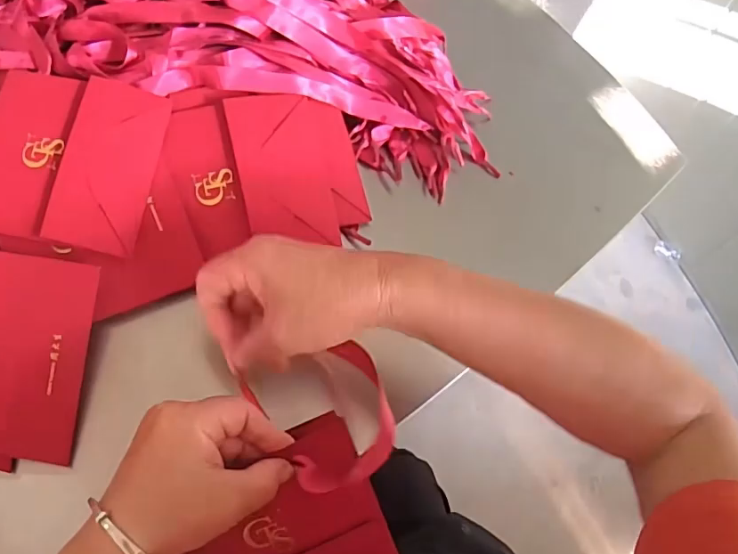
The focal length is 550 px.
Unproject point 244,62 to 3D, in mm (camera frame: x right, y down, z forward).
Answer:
(-92, -179, 422)

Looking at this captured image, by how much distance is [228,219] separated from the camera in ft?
1.305

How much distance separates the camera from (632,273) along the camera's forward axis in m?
1.595

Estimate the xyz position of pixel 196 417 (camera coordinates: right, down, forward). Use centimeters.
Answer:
(-8.4, 6.8, 25.1)

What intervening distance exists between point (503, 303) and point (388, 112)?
0.253 m

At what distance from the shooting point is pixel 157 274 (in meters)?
0.364

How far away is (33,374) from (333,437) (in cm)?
20.1

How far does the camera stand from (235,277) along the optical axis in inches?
12.04

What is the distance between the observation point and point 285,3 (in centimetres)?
43.0

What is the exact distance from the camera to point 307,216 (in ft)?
1.344

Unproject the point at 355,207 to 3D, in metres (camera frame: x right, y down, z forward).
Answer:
(-0.010, -0.055, 0.436)

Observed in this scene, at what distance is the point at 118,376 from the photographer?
0.347 m

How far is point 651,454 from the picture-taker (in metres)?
0.261

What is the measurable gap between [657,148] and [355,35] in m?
0.411

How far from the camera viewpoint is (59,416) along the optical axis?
1.012 feet
